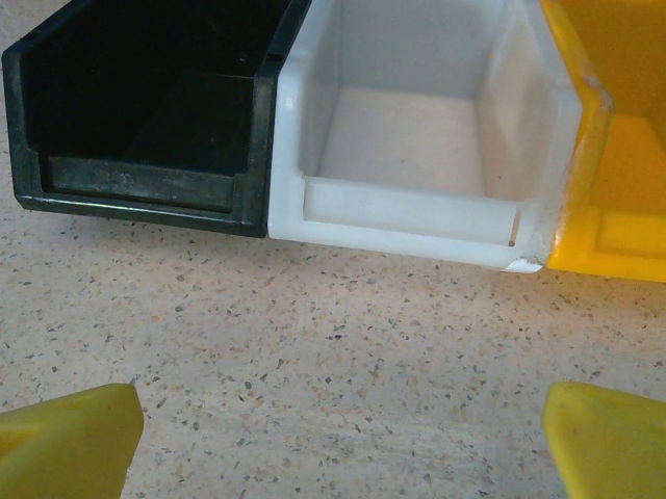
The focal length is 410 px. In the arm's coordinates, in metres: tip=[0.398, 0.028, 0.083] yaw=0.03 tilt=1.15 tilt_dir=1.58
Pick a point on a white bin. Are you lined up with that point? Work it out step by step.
White bin: pixel (394, 217)
Going straight down, the gripper lands at: (332, 473)
Offset right in the picture ≈ 0.025 m
Offset up in the picture ≈ 0.090 m
Picture right, in the arm's axes = (cos(yaw), sin(yaw)) = (cos(0.03), sin(0.03)) = (1.000, 0.030)
Picture up, in the arm's axes = (-sin(yaw), cos(yaw)) = (-0.030, 1.000)
Move = offset right * picture right + offset up * picture up = 0.025 * (1.000, 0.030) + 0.090 * (-0.030, 1.000) = (0.022, 0.091) m
Goal = tip + move = (0.398, 0.028) + (0.022, 0.091) = (0.420, 0.119) m
Distance to move = sqrt(0.022^2 + 0.091^2) = 0.094 m
Lined up (within 0.02 m)? 0.094 >= 0.02, so no
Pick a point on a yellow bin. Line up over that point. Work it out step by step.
Yellow bin: pixel (610, 244)
Going straight down, the gripper lands at: (332, 473)
Offset right in the picture ≈ 0.114 m
Offset up in the picture ≈ 0.077 m
Picture right, in the arm's axes = (cos(yaw), sin(yaw)) = (cos(0.03), sin(0.03)) = (1.000, 0.030)
Picture up, in the arm's axes = (-sin(yaw), cos(yaw)) = (-0.030, 1.000)
Move = offset right * picture right + offset up * picture up = 0.114 * (1.000, 0.030) + 0.077 * (-0.030, 1.000) = (0.112, 0.080) m
Goal = tip + move = (0.398, 0.028) + (0.112, 0.080) = (0.510, 0.108) m
Distance to move = sqrt(0.112^2 + 0.080^2) = 0.138 m
Lined up before the move (within 0.02 m)? 0.138 >= 0.02, so no
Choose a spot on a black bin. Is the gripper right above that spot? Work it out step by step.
Black bin: pixel (146, 188)
Going straight down, the gripper lands at: (332, 473)
Offset right in the picture ≈ -0.086 m
Offset up in the picture ≈ 0.107 m
Picture right, in the arm's axes = (cos(yaw), sin(yaw)) = (cos(0.03), sin(0.03)) = (1.000, 0.030)
Picture up, in the arm's axes = (-sin(yaw), cos(yaw)) = (-0.030, 1.000)
Move = offset right * picture right + offset up * picture up = -0.086 * (1.000, 0.030) + 0.107 * (-0.030, 1.000) = (-0.089, 0.104) m
Goal = tip + move = (0.398, 0.028) + (-0.089, 0.104) = (0.309, 0.132) m
Distance to move = sqrt((-0.089)^2 + 0.104^2) = 0.137 m
Lined up (within 0.02 m)? 0.137 >= 0.02, so no
